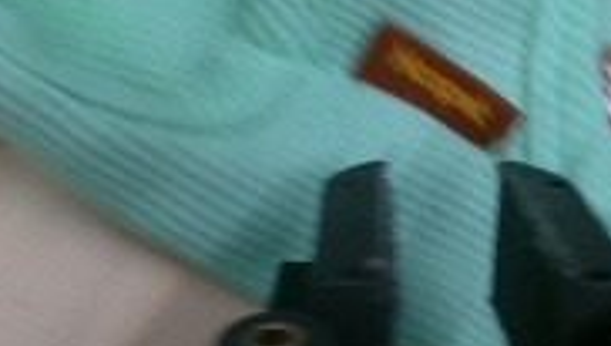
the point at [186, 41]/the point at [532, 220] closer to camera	The point at [532, 220].
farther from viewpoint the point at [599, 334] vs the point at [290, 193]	The point at [290, 193].
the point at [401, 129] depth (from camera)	11.8 cm.
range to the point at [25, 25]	11.8 cm.
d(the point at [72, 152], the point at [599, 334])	7.5 cm.
